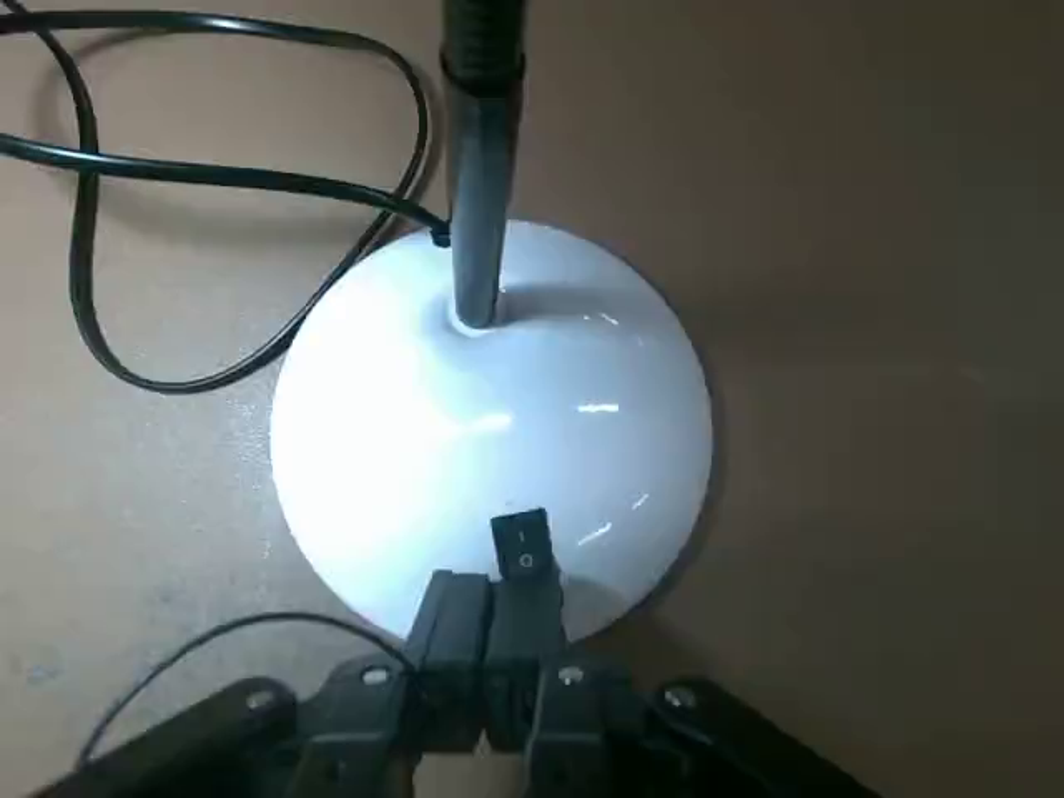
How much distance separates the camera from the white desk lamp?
196 mm
